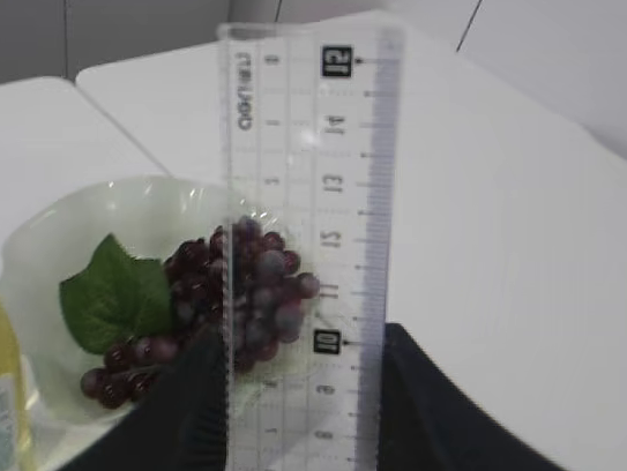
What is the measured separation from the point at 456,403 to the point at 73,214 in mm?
399

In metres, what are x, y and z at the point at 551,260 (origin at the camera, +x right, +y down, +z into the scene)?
(0.247, 0.026, 0.597)

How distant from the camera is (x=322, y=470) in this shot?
120 mm

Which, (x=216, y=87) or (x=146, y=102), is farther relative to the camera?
(x=216, y=87)

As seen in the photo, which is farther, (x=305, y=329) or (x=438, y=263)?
(x=438, y=263)

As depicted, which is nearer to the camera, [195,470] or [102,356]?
[195,470]

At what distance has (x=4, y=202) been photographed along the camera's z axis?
482mm

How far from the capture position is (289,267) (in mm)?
108

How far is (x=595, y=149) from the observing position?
805mm

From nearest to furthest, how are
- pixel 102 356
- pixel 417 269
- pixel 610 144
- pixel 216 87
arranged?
pixel 102 356
pixel 417 269
pixel 216 87
pixel 610 144

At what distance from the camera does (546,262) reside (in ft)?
1.94

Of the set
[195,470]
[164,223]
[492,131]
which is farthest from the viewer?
[492,131]

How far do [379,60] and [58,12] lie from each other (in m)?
1.02

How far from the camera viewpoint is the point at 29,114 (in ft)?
1.89

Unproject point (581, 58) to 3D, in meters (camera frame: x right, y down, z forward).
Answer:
(0.385, -0.255, 0.823)

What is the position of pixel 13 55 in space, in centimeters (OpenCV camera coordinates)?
(-50.0, -29.9, 93.6)

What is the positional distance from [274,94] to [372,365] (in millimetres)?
55

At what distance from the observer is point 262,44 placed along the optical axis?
0.317 ft

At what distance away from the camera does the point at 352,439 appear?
0.12 metres

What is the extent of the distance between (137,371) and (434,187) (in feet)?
1.33

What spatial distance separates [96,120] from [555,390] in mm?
506

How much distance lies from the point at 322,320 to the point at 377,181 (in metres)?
0.03

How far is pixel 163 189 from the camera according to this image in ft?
1.52
